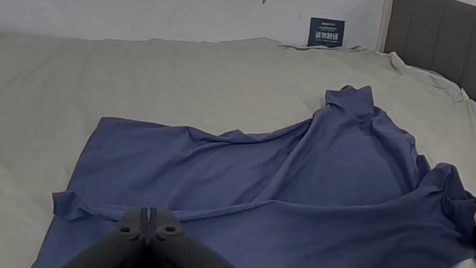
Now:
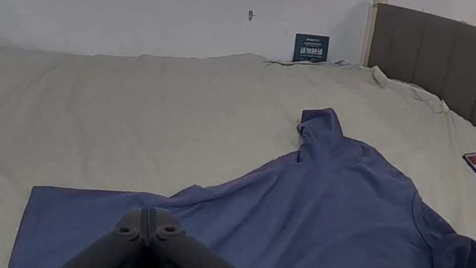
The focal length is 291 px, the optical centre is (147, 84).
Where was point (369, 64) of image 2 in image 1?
[386, 49]
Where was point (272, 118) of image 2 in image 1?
[289, 104]
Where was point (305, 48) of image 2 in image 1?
[320, 32]
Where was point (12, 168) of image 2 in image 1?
[12, 158]
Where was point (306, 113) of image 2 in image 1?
[324, 99]
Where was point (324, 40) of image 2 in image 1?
[340, 25]
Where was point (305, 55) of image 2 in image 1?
[320, 40]
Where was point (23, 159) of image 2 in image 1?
[24, 147]
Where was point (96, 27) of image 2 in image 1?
[104, 11]
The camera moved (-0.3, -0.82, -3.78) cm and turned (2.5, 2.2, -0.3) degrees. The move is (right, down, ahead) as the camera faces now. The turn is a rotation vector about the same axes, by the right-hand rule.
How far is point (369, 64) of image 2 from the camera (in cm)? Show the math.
Match in image 1: (386, 49)
Lens distortion: too large to triangulate
Estimated depth ≈ 104.3 cm
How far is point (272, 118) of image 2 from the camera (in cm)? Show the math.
Match in image 1: (289, 104)
Lens distortion: too large to triangulate
Estimated depth ≈ 62.8 cm
